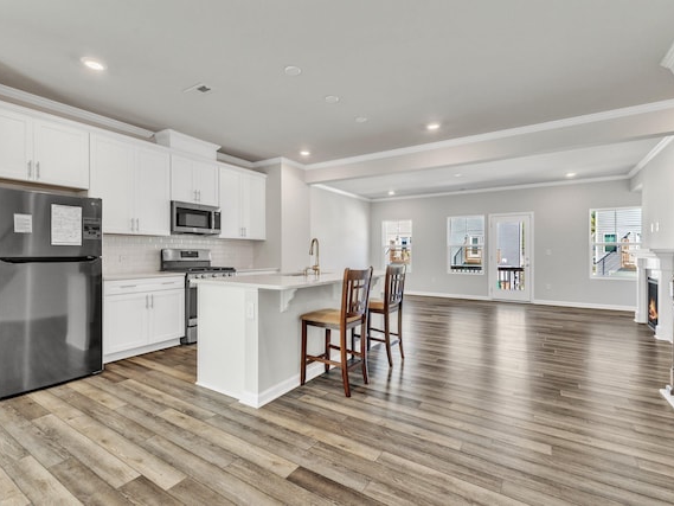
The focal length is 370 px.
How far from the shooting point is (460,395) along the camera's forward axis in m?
2.97

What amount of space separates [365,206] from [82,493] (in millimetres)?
8931

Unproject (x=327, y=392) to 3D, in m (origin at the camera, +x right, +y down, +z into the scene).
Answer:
(-0.08, 1.14, 2.98)

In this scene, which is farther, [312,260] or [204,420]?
[312,260]

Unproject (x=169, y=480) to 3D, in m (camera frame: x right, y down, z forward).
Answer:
(-0.85, 1.15, 1.82)

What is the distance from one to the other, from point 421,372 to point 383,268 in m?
6.81

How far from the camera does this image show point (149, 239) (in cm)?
458

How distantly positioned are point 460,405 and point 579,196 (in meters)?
6.84

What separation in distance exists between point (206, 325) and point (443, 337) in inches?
126

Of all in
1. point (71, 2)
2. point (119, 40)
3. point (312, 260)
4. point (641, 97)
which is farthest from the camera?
point (312, 260)

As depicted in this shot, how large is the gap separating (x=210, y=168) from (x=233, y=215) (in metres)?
0.75

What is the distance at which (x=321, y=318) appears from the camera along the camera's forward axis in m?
3.03

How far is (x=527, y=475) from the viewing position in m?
1.93

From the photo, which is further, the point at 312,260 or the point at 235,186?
the point at 312,260

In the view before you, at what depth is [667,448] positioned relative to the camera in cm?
222

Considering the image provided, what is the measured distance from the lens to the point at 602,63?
117 inches

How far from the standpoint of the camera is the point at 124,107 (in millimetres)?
3730

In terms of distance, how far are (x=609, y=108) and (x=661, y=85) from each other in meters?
0.52

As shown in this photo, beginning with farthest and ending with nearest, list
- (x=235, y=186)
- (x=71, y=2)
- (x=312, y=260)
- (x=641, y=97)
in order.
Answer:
(x=312, y=260), (x=235, y=186), (x=641, y=97), (x=71, y=2)

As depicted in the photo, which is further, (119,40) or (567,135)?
(567,135)

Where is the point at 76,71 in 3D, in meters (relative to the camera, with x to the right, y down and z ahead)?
(-2.19, -1.52, 3.00)

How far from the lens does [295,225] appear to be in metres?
6.07

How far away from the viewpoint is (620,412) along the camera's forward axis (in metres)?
2.69
